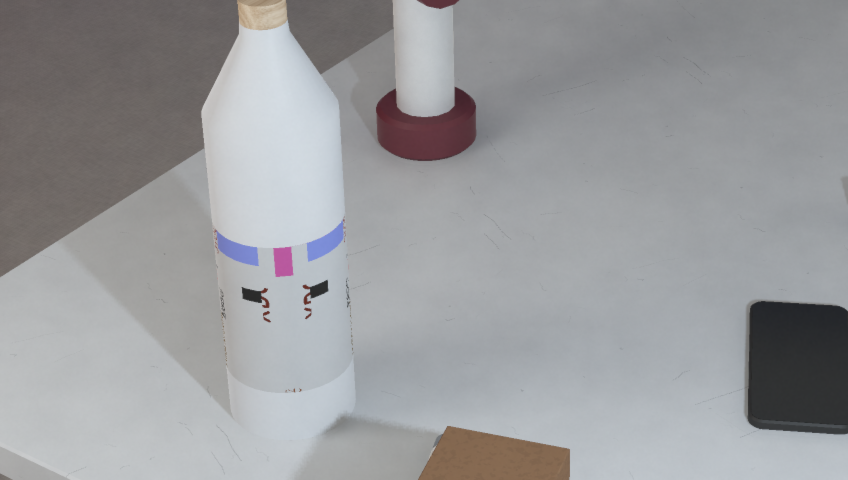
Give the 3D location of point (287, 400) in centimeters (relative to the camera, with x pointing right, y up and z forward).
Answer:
(-9.2, -10.8, 131.0)

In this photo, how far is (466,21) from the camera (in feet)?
6.176

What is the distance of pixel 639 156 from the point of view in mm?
1648

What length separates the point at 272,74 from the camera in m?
1.203

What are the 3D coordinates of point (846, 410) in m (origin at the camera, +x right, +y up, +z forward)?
(0.288, -0.116, 1.325)

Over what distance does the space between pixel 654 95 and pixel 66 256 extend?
54.9cm

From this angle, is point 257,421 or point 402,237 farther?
point 402,237

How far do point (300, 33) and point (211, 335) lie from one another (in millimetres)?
2082

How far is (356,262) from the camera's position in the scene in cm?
151.8

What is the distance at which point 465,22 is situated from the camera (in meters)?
1.881

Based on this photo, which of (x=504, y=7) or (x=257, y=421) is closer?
(x=257, y=421)

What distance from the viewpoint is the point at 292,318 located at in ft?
4.184

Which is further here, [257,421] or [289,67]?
[257,421]

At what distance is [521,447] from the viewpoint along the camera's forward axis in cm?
115.7

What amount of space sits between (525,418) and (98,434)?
0.966ft

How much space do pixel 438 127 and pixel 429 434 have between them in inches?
14.97

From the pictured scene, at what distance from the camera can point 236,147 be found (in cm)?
121.2
